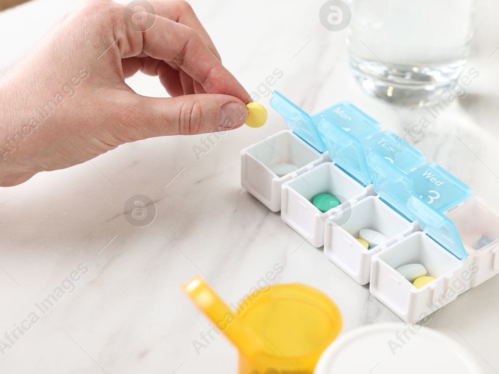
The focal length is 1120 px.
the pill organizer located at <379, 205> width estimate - 61 mm
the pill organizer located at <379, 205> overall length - 115 mm
